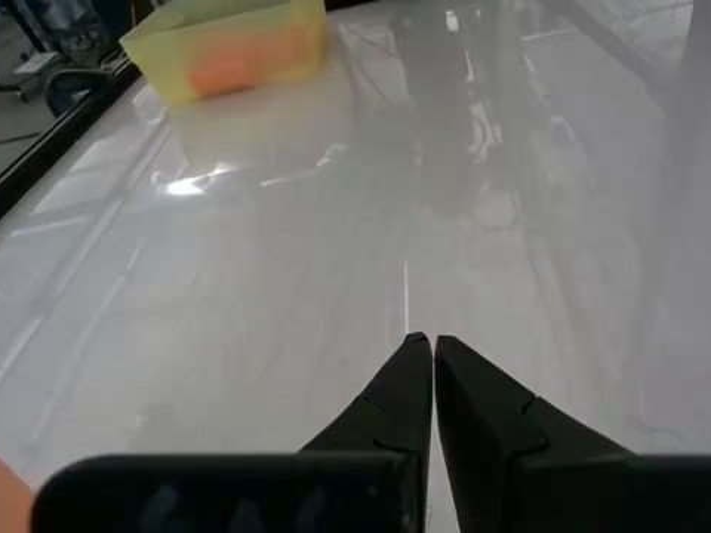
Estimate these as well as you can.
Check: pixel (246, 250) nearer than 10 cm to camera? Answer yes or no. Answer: No.
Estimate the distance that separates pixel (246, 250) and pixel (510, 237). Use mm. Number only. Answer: 125
